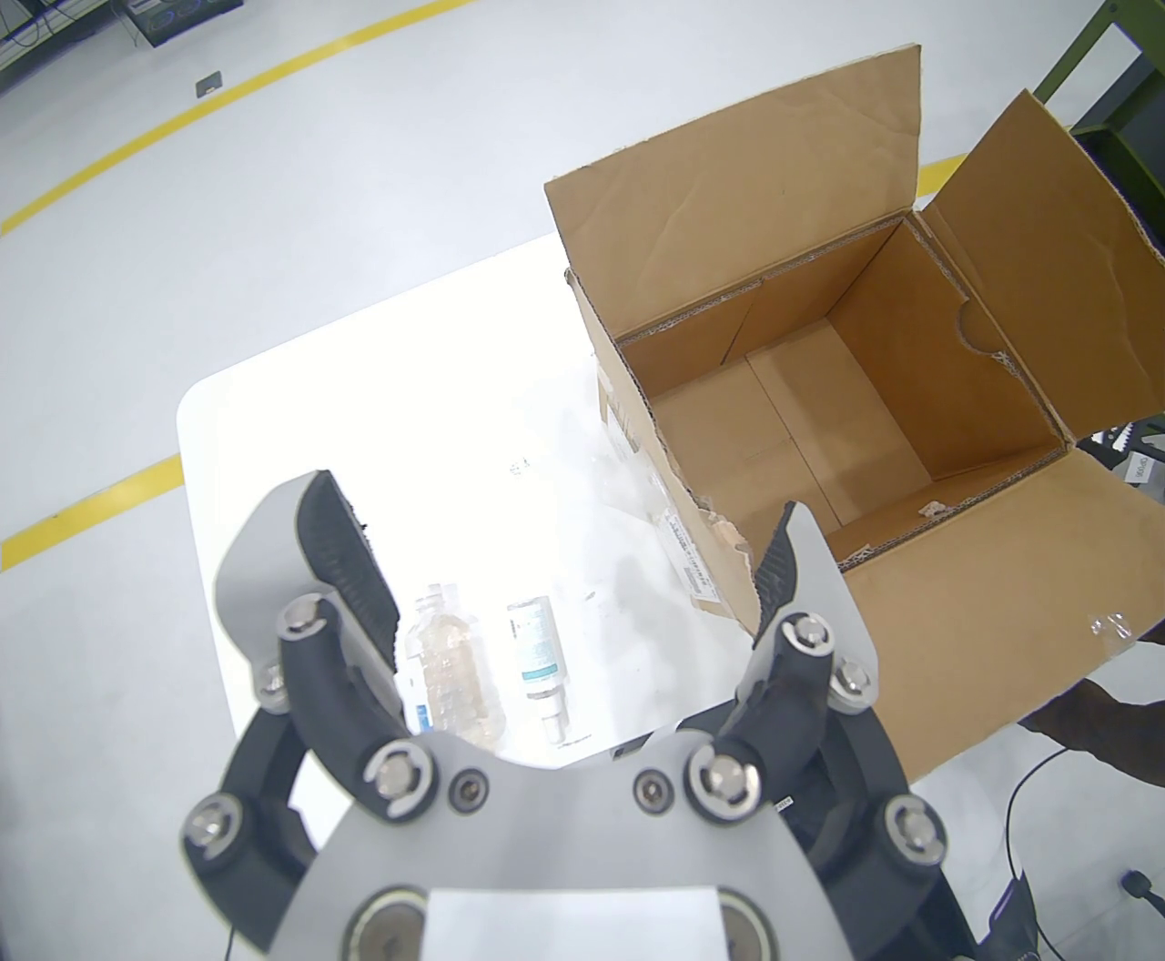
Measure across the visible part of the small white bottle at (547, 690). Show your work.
True span ≈ 14.5 cm
Opposite edges: (527, 599), (559, 744)
Apparent span = √((559 − 527)² + (744 − 599)²) = 148 px
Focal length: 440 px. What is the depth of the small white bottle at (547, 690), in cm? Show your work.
Depth = focal length × true span / apparent span = 440 × 14.5 / 148 = 43.1 cm
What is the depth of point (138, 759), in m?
1.055
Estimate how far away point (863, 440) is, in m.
0.471
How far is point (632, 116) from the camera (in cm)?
126.7
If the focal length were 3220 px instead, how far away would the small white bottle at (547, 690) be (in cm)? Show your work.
Depth = focal length × true span / apparent span = 3220 × 14.5 / 148 = 315.5 cm
